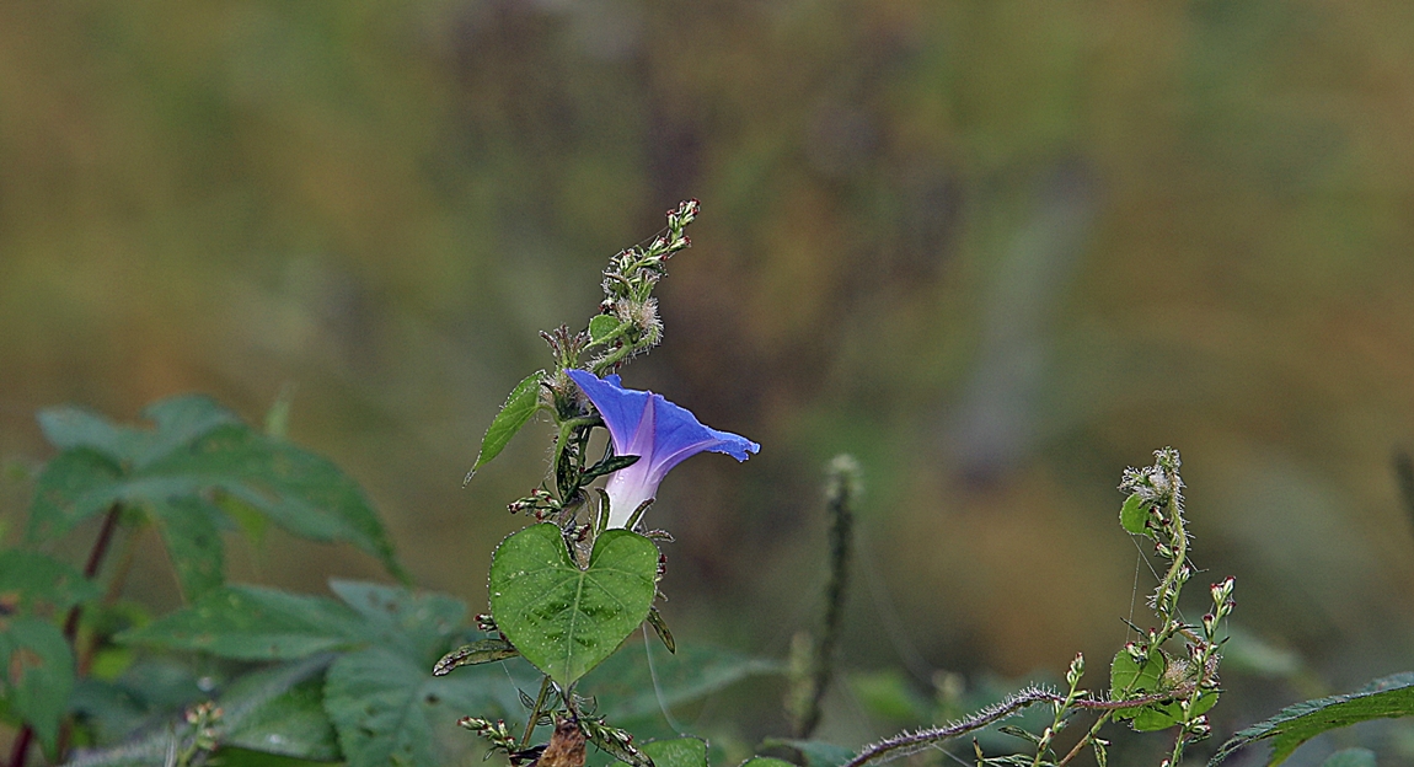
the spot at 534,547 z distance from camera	395 millimetres
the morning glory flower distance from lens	426 millimetres
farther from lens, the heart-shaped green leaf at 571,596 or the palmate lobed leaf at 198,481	the palmate lobed leaf
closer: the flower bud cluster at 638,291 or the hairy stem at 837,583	the flower bud cluster
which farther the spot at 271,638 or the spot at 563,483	the spot at 271,638
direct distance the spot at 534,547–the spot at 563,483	19 millimetres
